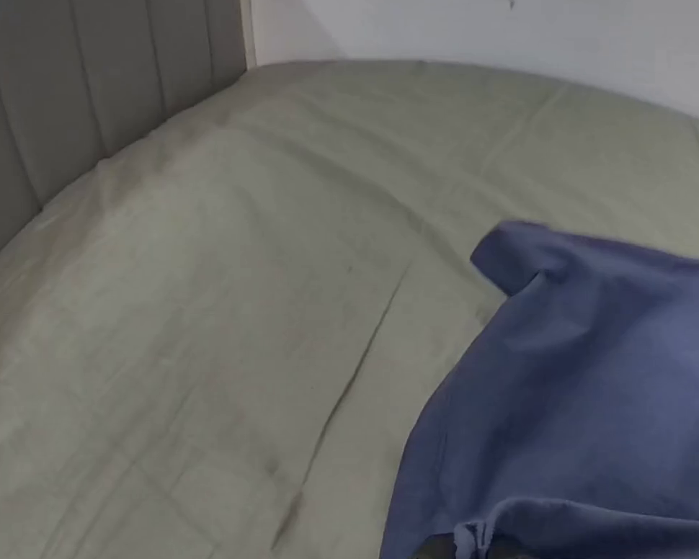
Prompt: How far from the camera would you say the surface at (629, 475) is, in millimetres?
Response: around 142 mm

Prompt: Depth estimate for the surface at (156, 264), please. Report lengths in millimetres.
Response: around 324 mm

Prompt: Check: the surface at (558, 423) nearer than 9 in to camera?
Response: yes

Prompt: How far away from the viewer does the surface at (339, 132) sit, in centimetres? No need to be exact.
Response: around 49 cm

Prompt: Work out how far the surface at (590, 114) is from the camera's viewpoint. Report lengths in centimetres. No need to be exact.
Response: around 55 cm

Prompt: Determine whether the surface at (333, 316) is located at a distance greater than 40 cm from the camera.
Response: no

